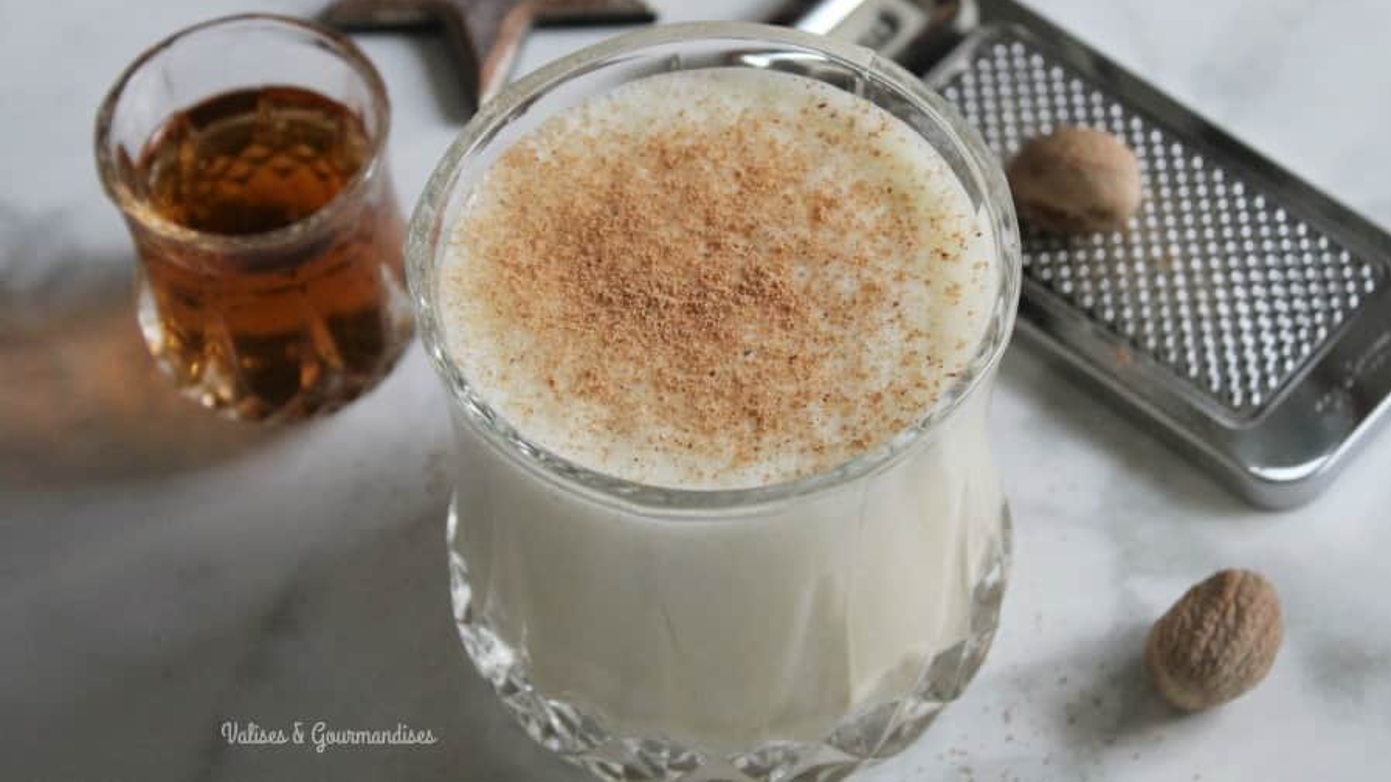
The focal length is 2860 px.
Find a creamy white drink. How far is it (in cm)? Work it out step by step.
Position in the image: (724, 384)
Endpoints: (706, 72), (743, 747)
Size in pixels = √((743 − 706)² + (747 − 72)²) = 676 px
True size ≈ 9.1 cm
Distance from the camera = focal length × true size ÷ size in pixels = 2860 × 9.1 ÷ 676 = 38.5 cm
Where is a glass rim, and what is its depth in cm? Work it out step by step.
Position in the image: (749, 41)
Endpoints: (410, 283), (1019, 250)
Size in pixels = √((1019 − 410)² + (283 − 250)²) = 610 px
True size ≈ 8.2 cm
Distance from the camera = focal length × true size ÷ size in pixels = 2860 × 8.2 ÷ 610 = 38.4 cm
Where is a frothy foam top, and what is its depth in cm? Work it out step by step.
Position in the image: (714, 278)
Endpoints: (439, 292), (988, 264)
Size in pixels = √((988 − 439)² + (292 − 264)²) = 550 px
True size ≈ 7.4 cm
Distance from the camera = focal length × true size ÷ size in pixels = 2860 × 7.4 ÷ 550 = 38.5 cm
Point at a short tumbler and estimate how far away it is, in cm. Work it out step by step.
Position in the image: (261, 213)
Endpoints: (217, 20), (301, 415)
Size in pixels = √((301 − 217)² + (415 − 20)²) = 404 px
True size ≈ 6.4 cm
Distance from the camera = focal length × true size ÷ size in pixels = 2860 × 6.4 ÷ 404 = 45.3 cm
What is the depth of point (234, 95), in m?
0.456
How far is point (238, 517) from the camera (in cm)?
45.1
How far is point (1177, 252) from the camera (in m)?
0.473
